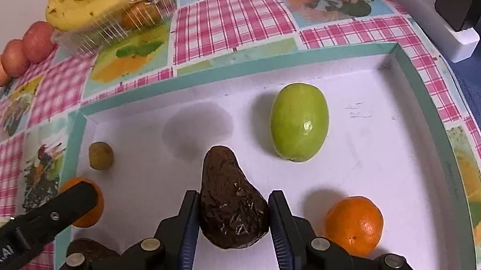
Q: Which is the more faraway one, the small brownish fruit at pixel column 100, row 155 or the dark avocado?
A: The small brownish fruit
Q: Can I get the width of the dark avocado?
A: About 2.9 centimetres
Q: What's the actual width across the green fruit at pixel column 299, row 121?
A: About 3.7 centimetres
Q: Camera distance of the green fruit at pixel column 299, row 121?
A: About 14.1 centimetres
